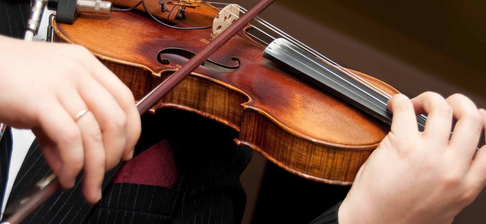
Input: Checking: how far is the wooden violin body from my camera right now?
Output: Approximately 21.3 inches
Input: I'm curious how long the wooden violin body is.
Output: Approximately 11.9 inches
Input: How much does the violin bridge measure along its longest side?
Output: Approximately 1.7 inches
